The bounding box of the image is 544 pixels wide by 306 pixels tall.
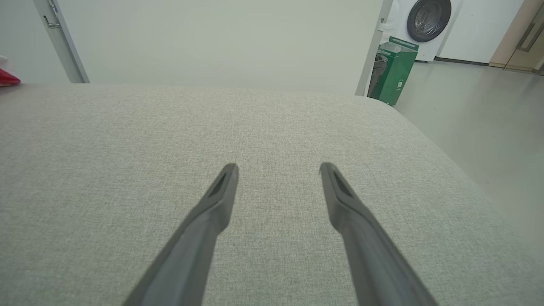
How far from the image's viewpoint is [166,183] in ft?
0.669

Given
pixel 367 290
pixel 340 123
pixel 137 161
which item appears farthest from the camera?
pixel 340 123

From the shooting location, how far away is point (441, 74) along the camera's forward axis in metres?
2.060

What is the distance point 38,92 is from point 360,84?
811mm

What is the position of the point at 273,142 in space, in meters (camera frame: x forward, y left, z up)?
(0.271, -0.003, 0.013)

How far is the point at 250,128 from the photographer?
0.292m

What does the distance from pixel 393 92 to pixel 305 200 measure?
130.3cm

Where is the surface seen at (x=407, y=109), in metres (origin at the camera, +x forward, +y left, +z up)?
(1.361, -0.903, 0.286)

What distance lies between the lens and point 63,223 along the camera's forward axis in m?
0.167

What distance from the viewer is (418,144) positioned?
1.038 feet

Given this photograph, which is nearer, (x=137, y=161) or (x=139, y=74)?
(x=137, y=161)

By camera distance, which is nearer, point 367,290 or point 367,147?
point 367,290

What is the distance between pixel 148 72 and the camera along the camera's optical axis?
0.668m

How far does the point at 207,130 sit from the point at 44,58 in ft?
2.561

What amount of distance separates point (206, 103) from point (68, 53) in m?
0.648

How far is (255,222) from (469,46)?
138.65 inches

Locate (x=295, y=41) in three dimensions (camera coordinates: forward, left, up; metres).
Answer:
(0.618, -0.072, 0.330)

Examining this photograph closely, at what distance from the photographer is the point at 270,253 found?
0.547ft

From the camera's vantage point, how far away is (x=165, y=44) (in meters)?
0.619

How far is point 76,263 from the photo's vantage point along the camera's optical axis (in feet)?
0.489

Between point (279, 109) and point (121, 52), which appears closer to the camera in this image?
point (279, 109)

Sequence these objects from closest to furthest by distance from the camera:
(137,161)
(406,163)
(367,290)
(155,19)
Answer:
(367,290), (137,161), (406,163), (155,19)

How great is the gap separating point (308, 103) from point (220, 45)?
0.398 metres
